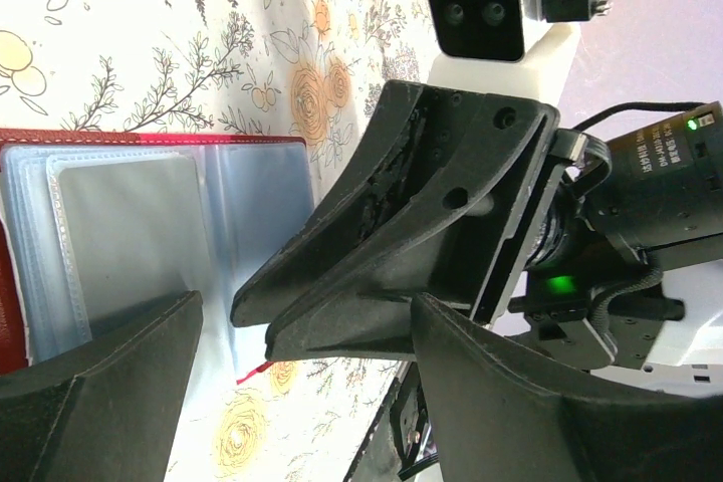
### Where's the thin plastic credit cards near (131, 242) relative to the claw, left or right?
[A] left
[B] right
A

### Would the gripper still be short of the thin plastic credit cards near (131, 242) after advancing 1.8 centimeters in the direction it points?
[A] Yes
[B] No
B

